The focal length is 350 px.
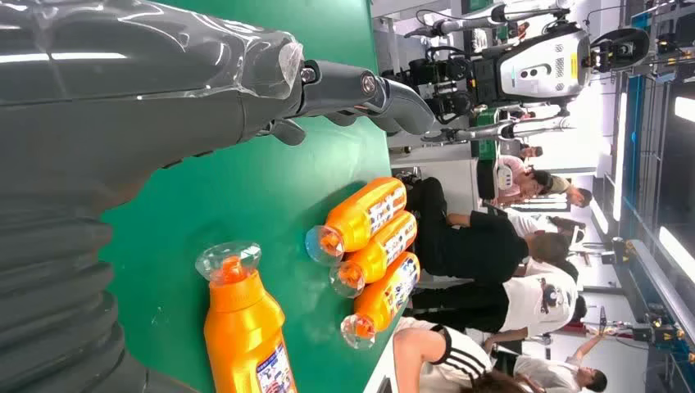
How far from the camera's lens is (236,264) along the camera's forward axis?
1.097 ft

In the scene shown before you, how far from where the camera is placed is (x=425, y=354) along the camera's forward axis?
0.883 m

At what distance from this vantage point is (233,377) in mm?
326
